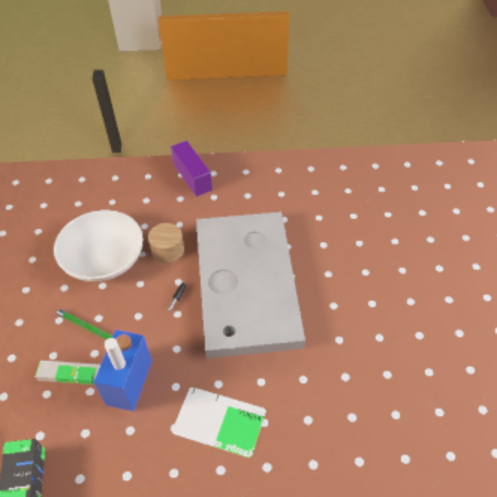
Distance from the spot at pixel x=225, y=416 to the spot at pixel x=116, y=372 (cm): 12.3
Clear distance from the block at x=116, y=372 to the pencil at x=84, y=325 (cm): 1.3
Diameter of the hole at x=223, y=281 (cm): 3.6
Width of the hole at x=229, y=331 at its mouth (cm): 1.5
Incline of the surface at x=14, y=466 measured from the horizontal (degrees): 0
